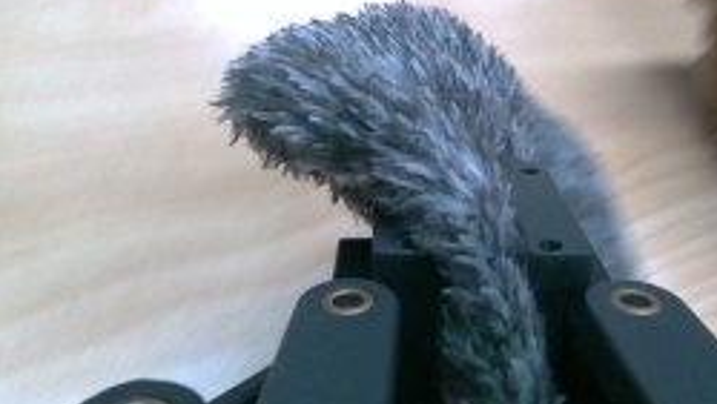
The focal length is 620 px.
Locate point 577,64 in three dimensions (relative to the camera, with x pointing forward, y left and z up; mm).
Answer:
(258, -93, 58)

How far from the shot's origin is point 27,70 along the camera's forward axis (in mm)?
213

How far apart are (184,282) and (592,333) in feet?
0.415

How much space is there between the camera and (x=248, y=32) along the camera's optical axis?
0.239 meters

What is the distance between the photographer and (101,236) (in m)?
0.179

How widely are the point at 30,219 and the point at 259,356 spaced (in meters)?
0.075

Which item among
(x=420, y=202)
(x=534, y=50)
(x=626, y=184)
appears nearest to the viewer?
(x=420, y=202)

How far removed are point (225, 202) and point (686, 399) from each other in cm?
15.3

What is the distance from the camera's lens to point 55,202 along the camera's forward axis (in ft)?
0.604

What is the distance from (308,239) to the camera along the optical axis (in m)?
0.187

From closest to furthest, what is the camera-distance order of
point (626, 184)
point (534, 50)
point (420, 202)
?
1. point (420, 202)
2. point (626, 184)
3. point (534, 50)

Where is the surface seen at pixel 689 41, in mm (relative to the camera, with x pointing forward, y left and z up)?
(282, -157, 76)

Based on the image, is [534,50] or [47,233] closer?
[47,233]

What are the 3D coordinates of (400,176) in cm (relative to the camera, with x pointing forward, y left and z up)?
(9.3, -0.6, 0.4)

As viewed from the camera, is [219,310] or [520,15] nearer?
[219,310]

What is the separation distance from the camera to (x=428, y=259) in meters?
0.086

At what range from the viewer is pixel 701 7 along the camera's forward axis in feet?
0.774

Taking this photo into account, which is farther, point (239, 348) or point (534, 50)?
point (534, 50)

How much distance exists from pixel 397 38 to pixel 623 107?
0.551 feet

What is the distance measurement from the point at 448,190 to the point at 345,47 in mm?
32

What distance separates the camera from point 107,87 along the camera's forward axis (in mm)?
213

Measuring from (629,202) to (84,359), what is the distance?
17.7 centimetres

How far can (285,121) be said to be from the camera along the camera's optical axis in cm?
10.1
